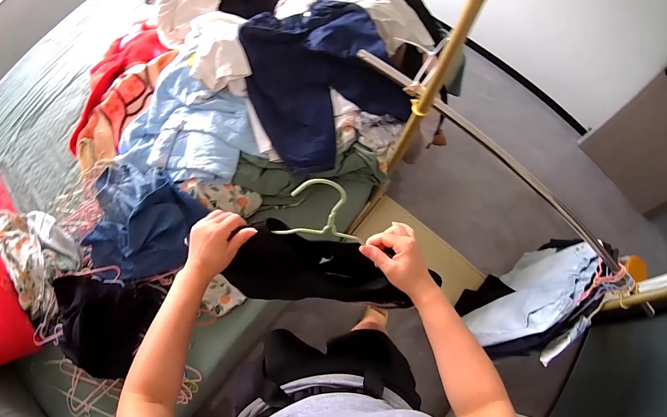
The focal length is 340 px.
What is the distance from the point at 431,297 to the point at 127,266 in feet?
2.50

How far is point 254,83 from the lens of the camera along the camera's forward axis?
35.91 inches

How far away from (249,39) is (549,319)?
1.15 m

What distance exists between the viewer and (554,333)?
75.0 cm

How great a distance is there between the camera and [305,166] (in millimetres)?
921

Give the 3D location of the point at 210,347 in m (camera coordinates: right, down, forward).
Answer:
(-0.323, 0.378, 0.827)

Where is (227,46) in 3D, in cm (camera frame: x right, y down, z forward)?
(-28.9, -45.7, 85.5)

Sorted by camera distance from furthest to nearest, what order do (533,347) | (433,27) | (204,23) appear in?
(433,27) > (204,23) > (533,347)

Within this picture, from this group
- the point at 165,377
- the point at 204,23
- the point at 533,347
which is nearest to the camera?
the point at 165,377

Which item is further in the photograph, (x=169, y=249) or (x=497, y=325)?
(x=497, y=325)

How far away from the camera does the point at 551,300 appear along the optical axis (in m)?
0.82

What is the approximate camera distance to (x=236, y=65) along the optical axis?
87.4cm

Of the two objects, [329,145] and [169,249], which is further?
[329,145]

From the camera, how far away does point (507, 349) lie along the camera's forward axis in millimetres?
839

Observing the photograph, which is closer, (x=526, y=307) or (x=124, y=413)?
(x=124, y=413)

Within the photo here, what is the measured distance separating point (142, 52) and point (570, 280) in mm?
1566

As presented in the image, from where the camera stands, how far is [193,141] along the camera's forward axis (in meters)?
0.85

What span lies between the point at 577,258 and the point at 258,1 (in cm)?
138.4

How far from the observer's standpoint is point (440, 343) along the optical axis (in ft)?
1.42

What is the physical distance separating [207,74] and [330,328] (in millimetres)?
1531

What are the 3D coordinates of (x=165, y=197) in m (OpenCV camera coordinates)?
(-0.434, -0.026, 0.813)

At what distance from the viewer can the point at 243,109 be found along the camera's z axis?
35.48 inches

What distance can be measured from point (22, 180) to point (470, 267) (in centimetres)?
186.9
